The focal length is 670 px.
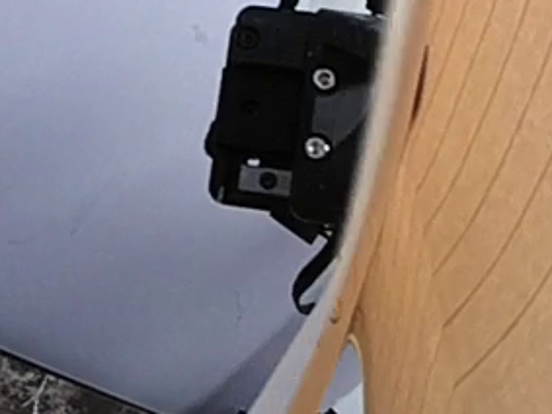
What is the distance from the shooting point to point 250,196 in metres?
0.231

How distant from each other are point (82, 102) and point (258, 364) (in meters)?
0.362

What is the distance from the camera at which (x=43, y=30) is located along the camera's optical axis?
65.4 centimetres

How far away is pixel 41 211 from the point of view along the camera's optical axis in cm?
70.8

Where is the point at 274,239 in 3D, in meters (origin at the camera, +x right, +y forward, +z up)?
(-0.002, 0.735, -0.035)

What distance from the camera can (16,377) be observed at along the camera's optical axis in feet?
2.125

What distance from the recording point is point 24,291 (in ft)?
2.401

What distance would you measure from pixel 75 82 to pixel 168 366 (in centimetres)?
34.6

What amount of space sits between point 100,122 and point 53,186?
90 mm

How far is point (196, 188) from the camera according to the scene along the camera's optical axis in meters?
0.715

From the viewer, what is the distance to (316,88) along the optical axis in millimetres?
204

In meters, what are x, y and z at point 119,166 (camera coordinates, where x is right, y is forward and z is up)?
(-0.166, 0.701, 0.043)

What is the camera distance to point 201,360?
0.773 meters

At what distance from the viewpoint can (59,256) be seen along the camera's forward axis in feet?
2.375

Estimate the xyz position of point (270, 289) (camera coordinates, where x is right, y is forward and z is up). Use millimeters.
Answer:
(-6, 751, -93)
